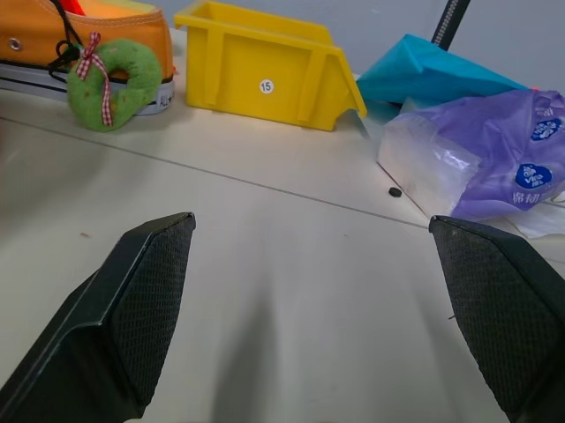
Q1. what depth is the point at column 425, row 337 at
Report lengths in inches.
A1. 7 inches

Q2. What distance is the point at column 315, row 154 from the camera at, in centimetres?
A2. 32 centimetres

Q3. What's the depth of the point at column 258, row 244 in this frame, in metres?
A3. 0.20 metres

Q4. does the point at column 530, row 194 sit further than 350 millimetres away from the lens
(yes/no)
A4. No

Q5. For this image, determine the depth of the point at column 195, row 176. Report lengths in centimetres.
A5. 25 centimetres

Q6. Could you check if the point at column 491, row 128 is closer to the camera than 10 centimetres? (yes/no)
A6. No

